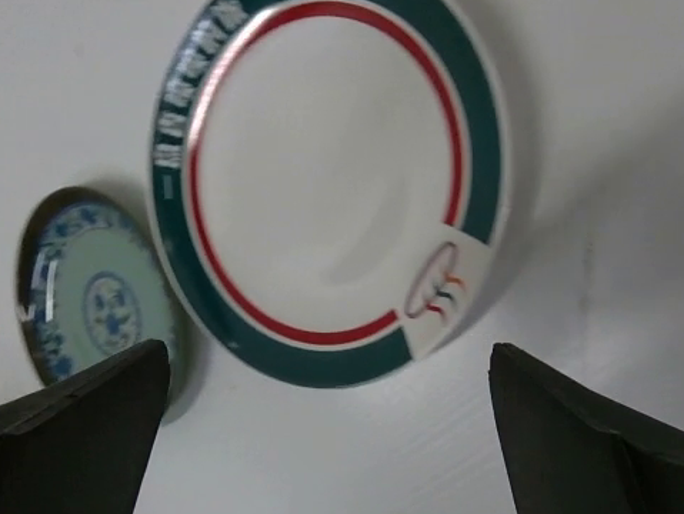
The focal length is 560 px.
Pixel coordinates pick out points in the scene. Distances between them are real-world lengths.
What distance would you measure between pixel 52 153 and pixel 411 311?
258 mm

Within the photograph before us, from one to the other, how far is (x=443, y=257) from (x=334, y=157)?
0.064 m

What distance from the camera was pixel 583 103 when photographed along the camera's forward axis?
18.8 centimetres

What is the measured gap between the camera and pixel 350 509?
258 mm

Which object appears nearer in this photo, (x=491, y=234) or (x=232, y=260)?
(x=491, y=234)

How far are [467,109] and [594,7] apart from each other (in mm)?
50

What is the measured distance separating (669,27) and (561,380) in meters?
0.128

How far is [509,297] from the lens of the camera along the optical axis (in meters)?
0.208

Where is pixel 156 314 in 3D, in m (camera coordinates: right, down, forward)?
(-0.102, 0.032, 0.307)

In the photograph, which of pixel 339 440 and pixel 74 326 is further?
pixel 74 326

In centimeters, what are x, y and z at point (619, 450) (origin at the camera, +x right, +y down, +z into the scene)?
(4.0, 2.8, 7.8)

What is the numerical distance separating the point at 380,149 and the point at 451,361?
8.9 cm

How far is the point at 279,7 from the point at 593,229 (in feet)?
0.504

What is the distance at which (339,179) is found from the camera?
23.6 cm

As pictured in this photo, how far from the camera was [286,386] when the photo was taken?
0.270m

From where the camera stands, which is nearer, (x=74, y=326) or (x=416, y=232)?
(x=416, y=232)

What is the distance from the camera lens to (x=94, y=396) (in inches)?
4.20

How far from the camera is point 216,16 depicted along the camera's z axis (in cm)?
24.9

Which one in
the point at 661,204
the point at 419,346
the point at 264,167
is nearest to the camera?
the point at 661,204

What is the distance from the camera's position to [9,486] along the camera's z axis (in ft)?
0.262

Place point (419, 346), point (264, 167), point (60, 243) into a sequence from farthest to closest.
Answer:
1. point (60, 243)
2. point (264, 167)
3. point (419, 346)

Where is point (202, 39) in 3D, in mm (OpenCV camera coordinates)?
(-63, -97, 255)

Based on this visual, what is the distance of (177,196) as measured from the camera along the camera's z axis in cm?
27.8
